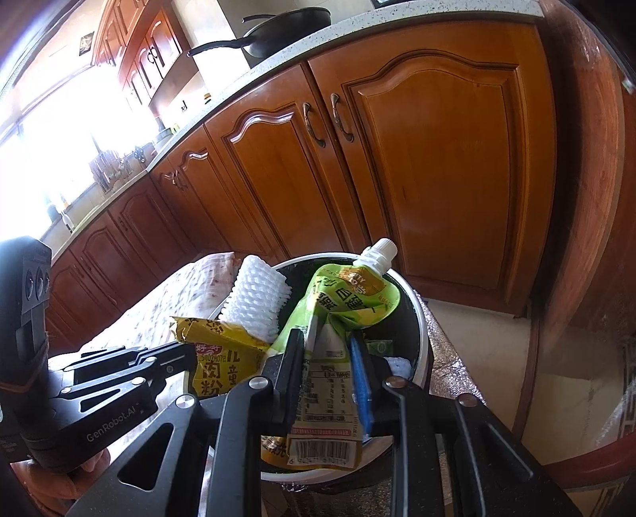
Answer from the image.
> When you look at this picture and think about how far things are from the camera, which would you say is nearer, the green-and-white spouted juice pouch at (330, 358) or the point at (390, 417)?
The point at (390, 417)
